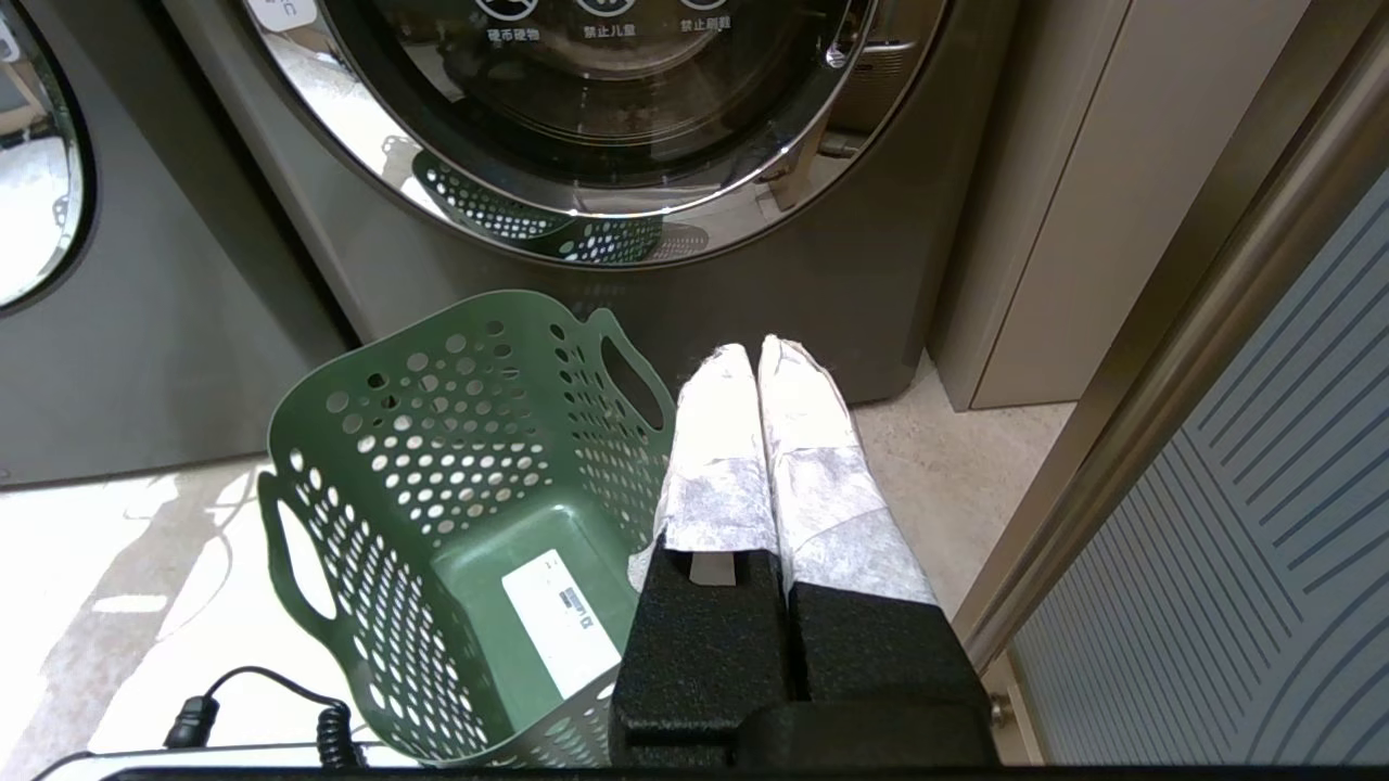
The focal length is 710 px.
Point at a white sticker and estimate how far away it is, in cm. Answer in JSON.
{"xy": [559, 617], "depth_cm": 74.5}
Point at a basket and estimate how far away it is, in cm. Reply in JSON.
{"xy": [433, 456], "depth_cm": 71.6}
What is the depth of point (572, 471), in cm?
80.5
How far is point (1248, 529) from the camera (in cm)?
32.0
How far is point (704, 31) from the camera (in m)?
0.524
